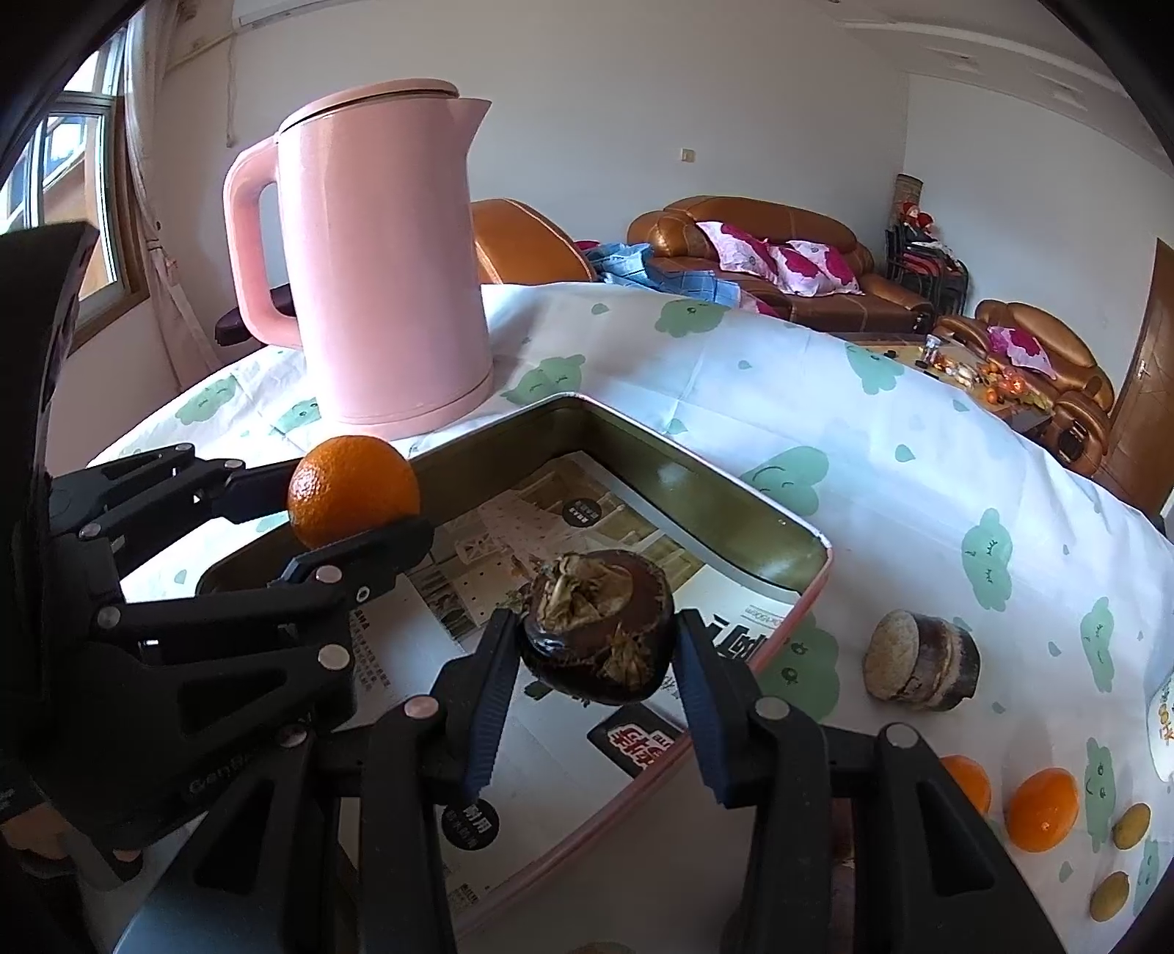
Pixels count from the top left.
Width of the dark brown round fruit at pixel (601, 634) please. I need it in cm. Round it. Spell it out.

four centimetres

camera to the tall pink kettle at pixel (368, 170) distance pls
I need it in cm. Round it. Spell it out.

eighteen centimetres

Not the pixel distance, the real one: how far is the tall pink kettle at pixel (368, 170) from the dark brown round fruit at pixel (601, 634)? I need it in cm. Round it. Spell it out.

twenty-six centimetres

